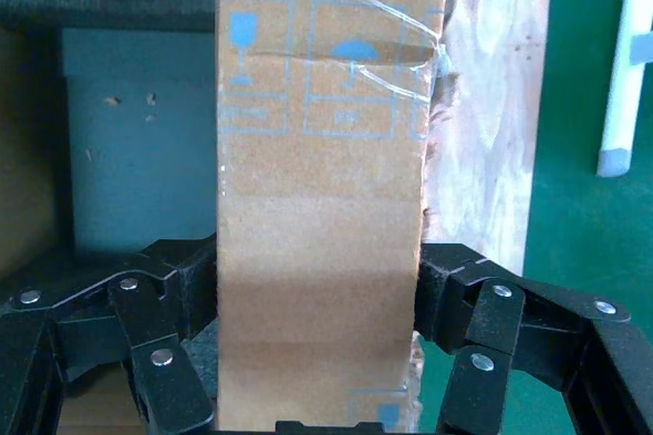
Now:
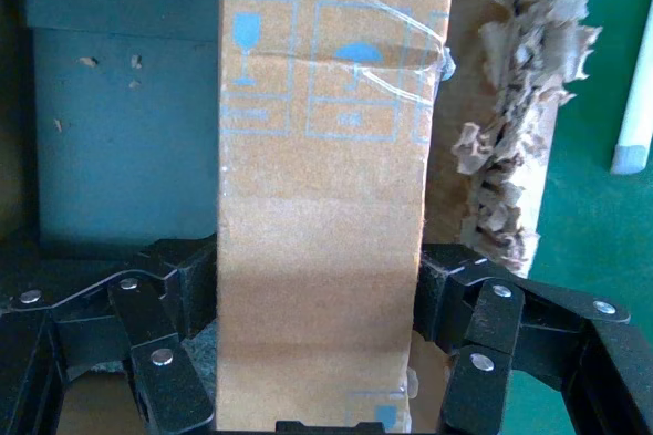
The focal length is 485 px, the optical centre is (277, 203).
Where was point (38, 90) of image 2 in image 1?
[71, 126]
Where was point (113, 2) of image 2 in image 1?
[131, 53]
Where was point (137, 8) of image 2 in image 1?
[151, 56]
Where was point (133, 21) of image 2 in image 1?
[148, 67]
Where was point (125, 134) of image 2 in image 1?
[144, 159]
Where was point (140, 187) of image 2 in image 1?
[157, 203]
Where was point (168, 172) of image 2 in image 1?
[181, 189]
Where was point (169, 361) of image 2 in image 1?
on the gripper
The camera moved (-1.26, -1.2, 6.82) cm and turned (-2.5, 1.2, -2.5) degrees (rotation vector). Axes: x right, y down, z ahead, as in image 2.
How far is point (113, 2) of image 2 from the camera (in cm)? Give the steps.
Match in image 1: (131, 53)
Lens distortion: small
Without the rotation = (131, 53) rotated by (2.5, -1.2, 2.5) degrees = (125, 22)
Parallax in y = 22 - 2 = 20 px
Pixels from centre = 22 - 203 = -181 px
Depth = (focal length * move down - pixels from centre * move ahead) / parallax = (485 * (-1.2) - (-181) * 6.82) / 20 = (-582 - (-1234.42)) / 20 = 652.42 / 20 = 32.6 cm
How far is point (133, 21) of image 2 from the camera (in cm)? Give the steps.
Match in image 1: (148, 67)
Lens distortion: small
Without the rotation = (148, 67) rotated by (2.5, -1.2, 2.5) degrees = (142, 37)
Parallax in y = 37 - 21 = 16 px
Pixels from centre = 37 - 203 = -166 px
Depth = (focal length * move down - pixels from centre * move ahead) / parallax = (485 * (-1.2) - (-166) * 6.82) / 16 = (-582 - (-1132.12)) / 16 = 550.12 / 16 = 34.4 cm
